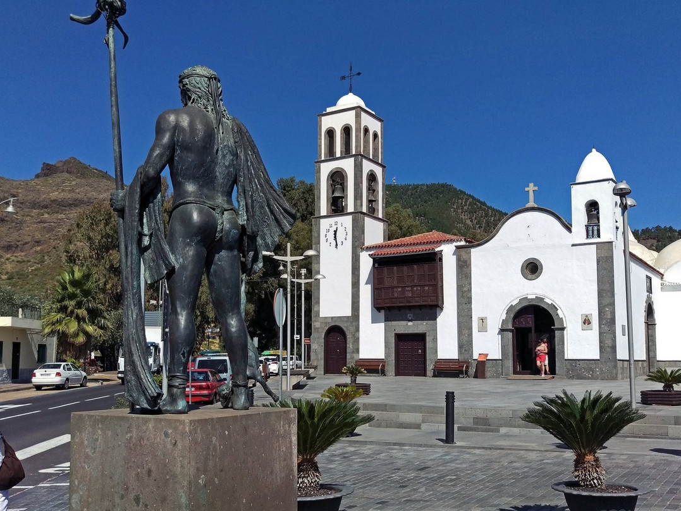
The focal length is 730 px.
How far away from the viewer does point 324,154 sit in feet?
135

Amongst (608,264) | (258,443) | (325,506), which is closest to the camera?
(258,443)

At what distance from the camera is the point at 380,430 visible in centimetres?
1550

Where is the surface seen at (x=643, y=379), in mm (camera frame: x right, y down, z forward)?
(12544, 5146, 30042)

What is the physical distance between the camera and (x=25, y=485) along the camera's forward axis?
961 centimetres

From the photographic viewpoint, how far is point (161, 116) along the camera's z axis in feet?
16.5

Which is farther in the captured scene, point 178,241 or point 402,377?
point 402,377

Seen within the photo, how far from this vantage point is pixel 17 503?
325 inches

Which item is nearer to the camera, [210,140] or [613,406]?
[210,140]

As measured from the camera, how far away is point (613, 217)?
3118 cm

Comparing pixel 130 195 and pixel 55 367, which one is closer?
pixel 130 195

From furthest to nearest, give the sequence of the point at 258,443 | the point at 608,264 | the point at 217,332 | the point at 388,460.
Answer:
the point at 217,332 > the point at 608,264 > the point at 388,460 > the point at 258,443

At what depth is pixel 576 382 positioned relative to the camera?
29215 mm

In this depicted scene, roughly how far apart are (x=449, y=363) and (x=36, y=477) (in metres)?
26.1

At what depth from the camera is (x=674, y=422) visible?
13583 mm

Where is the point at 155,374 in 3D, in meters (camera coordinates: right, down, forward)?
(-5.47, 3.50, 21.42)

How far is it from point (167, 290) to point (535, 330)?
30.7m

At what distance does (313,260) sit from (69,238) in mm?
19226

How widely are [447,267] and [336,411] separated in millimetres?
29187

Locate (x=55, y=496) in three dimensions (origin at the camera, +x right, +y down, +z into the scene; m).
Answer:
(-3.40, 2.88, 8.68)

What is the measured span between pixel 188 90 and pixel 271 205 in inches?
40.6

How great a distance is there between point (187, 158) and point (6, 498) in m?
2.77

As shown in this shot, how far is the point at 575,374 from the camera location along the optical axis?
31.3m
